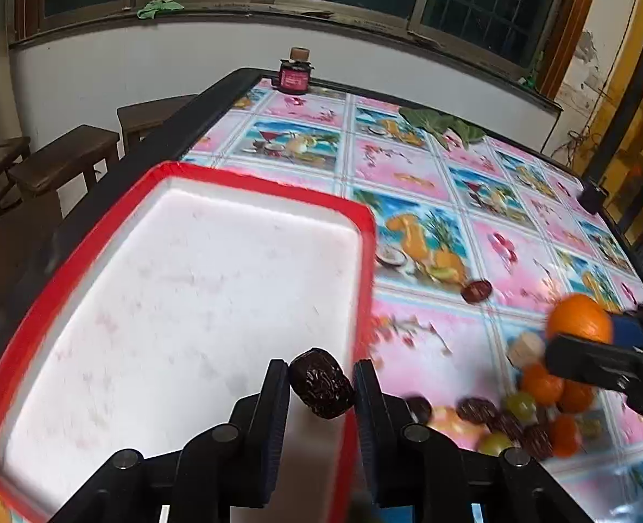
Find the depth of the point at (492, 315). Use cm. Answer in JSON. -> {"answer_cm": 26.7}
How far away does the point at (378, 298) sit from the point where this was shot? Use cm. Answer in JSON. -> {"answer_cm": 25.5}
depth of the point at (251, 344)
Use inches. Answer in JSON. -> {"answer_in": 7.9}
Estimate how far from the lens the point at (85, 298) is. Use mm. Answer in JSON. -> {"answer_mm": 197}
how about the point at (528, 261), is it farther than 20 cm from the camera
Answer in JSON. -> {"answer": true}
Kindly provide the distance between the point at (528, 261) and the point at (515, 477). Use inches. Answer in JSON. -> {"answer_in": 13.9}
